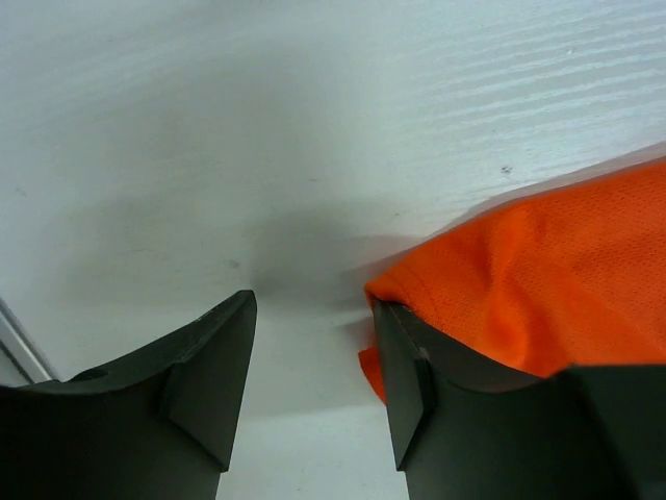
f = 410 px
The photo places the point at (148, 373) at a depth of 7.4 cm.
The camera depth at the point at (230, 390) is 11.1 cm.
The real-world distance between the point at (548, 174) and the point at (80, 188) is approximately 15.6 cm.
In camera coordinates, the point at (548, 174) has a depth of 12.7 cm.
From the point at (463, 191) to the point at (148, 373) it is 10.5 cm.
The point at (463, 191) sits 13.1 cm from the camera.
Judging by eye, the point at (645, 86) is 11.3 cm from the camera.
